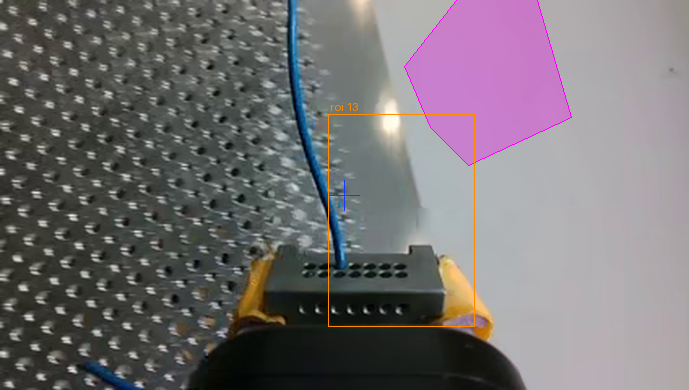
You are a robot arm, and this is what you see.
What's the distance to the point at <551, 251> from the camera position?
39.1 centimeters
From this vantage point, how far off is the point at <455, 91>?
38.8 centimeters
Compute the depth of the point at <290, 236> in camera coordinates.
35.4 centimeters
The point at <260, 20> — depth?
36.6 centimeters
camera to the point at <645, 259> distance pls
39.7 centimeters
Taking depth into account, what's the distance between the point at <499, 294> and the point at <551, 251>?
5.5 centimeters
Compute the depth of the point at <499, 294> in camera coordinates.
38.4 centimeters
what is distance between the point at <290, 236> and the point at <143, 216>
10.2 centimeters
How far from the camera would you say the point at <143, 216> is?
34.2 centimeters
